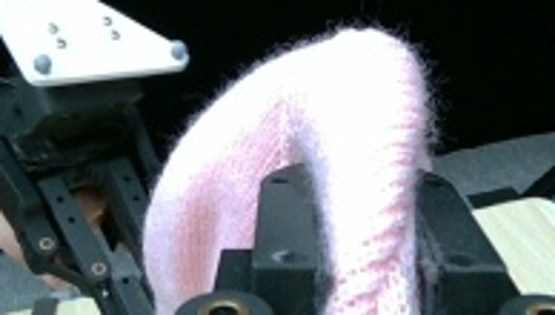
Need depth of the point at x=499, y=121 from the camera. Use centimetres. 141.4 centimetres
Let me know the depth of the point at x=361, y=133. Use centimetres. 8.9 centimetres
Measure how far the point at x=499, y=121 and the point at x=207, y=313 are from each other. Use centimetres. 144.2 centimetres
The point at x=207, y=313 vs the point at x=144, y=167: is the first one farther from the camera? No
